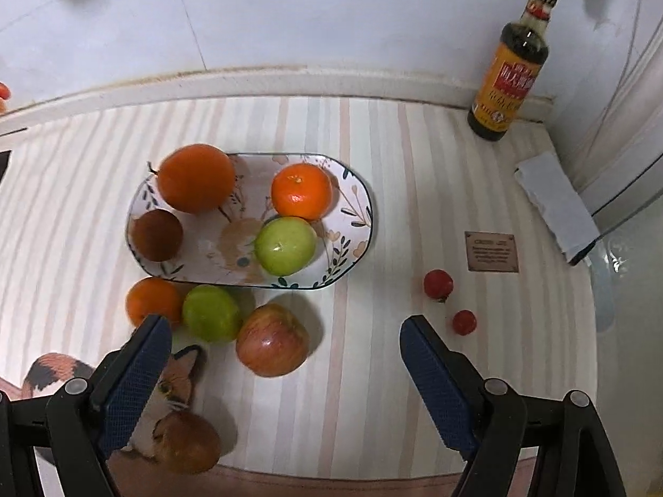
Measure the width of the round red-yellow apple @ (x=272, y=339) from the image.
roughly 6.1 centimetres
At what distance from the camera does the oval floral ceramic plate @ (x=356, y=215) appear?
About 34.0 centimetres.
In this picture, how far from the camera is the round red-yellow apple @ (x=272, y=339)?
It's about 25.9 centimetres away.
